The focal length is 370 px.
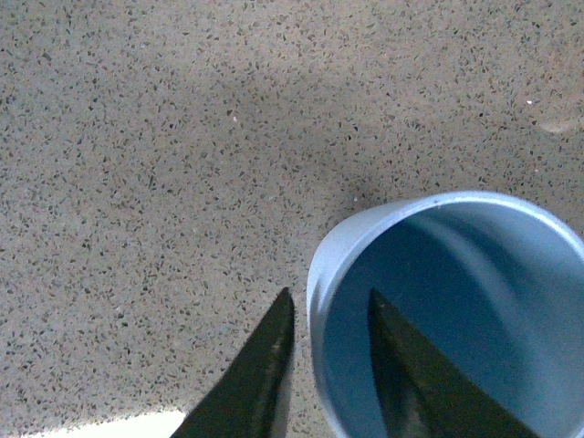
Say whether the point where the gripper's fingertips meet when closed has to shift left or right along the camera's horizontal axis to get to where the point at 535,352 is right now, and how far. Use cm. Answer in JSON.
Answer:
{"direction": "right", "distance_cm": 6.5}

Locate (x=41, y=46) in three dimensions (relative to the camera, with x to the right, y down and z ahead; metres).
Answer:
(-0.132, -0.094, 0.190)

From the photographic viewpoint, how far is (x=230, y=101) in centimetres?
19.5

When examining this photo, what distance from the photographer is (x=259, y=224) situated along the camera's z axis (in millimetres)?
196

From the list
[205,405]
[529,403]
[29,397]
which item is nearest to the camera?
[205,405]

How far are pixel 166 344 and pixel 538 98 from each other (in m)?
0.247

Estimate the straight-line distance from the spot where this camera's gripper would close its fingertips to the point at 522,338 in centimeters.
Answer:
6.8

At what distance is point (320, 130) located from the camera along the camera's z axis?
198 mm

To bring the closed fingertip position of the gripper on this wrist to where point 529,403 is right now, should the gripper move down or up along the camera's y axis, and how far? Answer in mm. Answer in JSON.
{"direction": "down", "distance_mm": 30}

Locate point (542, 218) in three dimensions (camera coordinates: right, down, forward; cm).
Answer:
(6.1, -0.1, 8.8)

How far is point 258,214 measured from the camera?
196mm

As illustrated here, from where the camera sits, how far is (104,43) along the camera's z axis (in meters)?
0.192

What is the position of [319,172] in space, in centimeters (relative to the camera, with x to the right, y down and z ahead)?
(1.5, -2.8, 19.8)

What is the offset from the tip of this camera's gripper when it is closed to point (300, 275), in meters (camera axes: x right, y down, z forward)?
(-0.004, 0.006, 0.095)

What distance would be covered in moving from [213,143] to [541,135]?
0.602ft

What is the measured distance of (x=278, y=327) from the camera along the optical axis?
81 millimetres

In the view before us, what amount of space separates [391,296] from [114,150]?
0.529 feet

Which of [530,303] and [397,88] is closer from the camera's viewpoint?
[530,303]

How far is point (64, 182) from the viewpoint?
0.189m

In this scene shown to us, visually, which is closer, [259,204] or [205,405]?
[205,405]

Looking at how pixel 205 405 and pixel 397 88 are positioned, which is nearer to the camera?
pixel 205 405

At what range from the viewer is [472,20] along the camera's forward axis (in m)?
0.205

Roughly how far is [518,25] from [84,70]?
0.794 feet

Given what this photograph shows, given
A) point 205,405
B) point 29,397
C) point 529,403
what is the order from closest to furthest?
point 205,405
point 529,403
point 29,397

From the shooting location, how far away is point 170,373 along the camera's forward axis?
0.191 m

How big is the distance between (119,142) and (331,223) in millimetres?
121

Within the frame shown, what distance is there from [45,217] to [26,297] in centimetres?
4.2
